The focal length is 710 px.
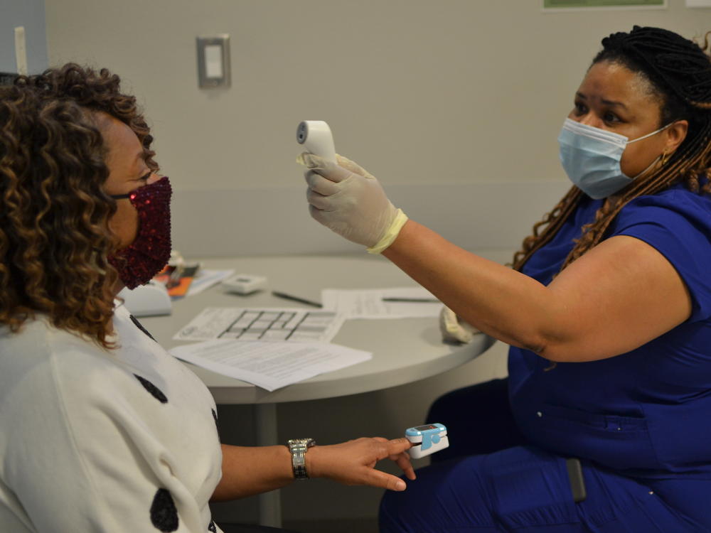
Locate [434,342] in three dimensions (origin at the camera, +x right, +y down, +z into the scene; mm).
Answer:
(155, 149, 1409)

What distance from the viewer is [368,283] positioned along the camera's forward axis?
186 cm

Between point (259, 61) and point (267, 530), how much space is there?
1.43 m

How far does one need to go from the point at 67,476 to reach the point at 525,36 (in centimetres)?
183

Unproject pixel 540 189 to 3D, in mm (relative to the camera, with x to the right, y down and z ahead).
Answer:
(570, -238, 2201)

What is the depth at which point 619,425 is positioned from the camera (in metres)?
1.18

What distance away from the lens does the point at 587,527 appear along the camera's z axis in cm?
116

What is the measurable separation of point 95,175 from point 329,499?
5.42 ft

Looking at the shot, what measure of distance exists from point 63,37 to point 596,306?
1.71 meters

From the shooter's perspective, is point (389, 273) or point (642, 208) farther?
point (389, 273)

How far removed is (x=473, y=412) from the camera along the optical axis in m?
1.68

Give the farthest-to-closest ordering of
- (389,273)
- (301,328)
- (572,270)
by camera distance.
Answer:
(389,273) → (301,328) → (572,270)

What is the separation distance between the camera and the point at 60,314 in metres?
0.80

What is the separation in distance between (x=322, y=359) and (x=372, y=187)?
39 centimetres

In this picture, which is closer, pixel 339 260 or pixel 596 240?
pixel 596 240

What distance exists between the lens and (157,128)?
7.00ft

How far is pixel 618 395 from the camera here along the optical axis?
3.88 feet

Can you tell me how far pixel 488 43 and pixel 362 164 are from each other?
511 millimetres

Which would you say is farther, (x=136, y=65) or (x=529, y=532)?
(x=136, y=65)

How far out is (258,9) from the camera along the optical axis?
2064mm

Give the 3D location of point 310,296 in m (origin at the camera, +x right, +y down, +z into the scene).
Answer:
(-0.11, 0.07, 1.74)

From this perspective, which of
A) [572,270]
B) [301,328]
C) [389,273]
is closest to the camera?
[572,270]

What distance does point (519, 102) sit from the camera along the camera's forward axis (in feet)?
7.07
